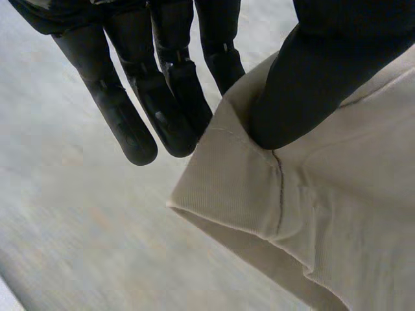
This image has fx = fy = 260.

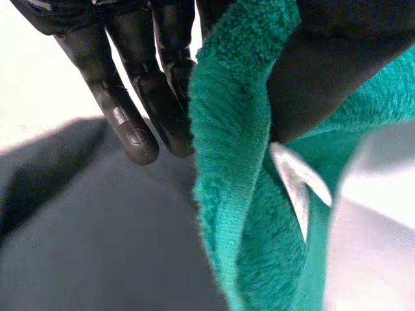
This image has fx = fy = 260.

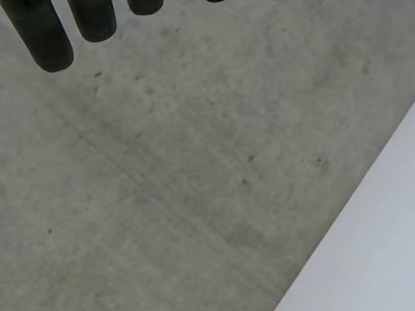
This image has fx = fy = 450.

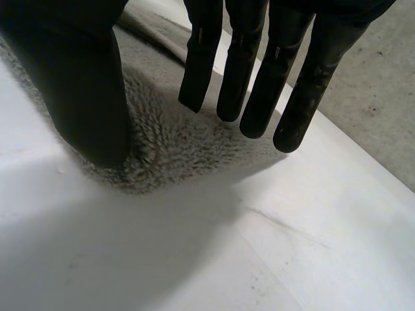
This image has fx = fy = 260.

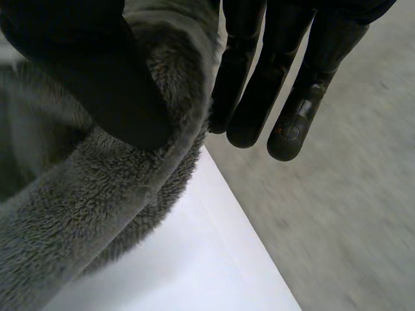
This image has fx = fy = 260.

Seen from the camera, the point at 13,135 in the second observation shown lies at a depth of 0.514 m.
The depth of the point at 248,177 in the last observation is 0.678 m.
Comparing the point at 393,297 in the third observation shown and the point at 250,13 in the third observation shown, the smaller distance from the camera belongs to the point at 393,297 in the third observation shown.
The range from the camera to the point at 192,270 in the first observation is 0.507 m.
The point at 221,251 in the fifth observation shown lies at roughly 0.478 m from the camera.
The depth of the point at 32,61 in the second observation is 0.494 m.
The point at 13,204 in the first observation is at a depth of 0.591 m.
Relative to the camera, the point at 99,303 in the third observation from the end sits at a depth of 0.605 m.
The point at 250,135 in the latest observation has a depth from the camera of 0.126 m.
